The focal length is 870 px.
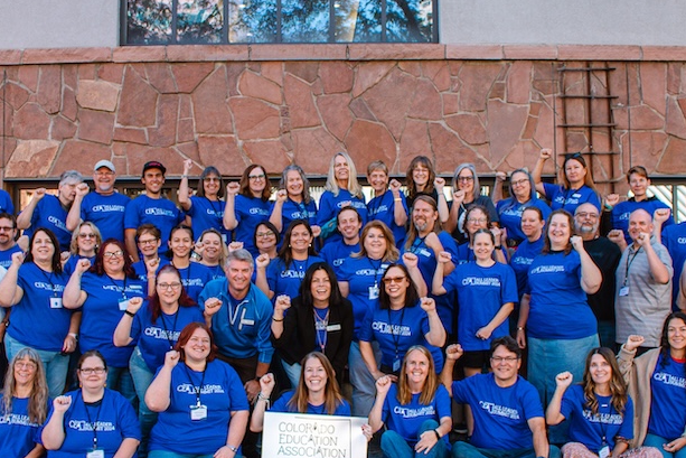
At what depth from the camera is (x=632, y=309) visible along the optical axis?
23.0ft

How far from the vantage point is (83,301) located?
258 inches

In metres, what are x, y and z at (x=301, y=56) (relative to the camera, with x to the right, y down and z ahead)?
(-0.45, -1.87, 9.40)

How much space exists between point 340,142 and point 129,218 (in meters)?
2.62

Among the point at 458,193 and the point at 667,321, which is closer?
the point at 667,321

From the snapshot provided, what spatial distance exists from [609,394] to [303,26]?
211 inches

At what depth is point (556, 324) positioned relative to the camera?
6746mm

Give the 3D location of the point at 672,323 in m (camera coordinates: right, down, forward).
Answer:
(2.36, 0.67, 6.40)

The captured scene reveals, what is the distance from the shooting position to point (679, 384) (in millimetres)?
6415

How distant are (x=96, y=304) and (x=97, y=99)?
3.45m

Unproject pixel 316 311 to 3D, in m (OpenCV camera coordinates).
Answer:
(-0.21, 0.62, 6.58)

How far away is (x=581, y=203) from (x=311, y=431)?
123 inches

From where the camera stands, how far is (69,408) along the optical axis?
228 inches

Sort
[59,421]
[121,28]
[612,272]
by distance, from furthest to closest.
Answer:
1. [121,28]
2. [612,272]
3. [59,421]

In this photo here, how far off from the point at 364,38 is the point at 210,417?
17.0 feet

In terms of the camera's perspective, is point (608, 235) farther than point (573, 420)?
Yes

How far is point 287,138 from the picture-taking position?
934 cm

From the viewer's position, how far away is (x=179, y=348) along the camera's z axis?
6.07 meters

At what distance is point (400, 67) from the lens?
9462 mm

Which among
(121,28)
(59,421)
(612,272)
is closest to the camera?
(59,421)

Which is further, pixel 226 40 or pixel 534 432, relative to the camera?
pixel 226 40

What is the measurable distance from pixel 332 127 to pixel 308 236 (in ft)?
8.50

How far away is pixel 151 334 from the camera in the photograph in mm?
6400
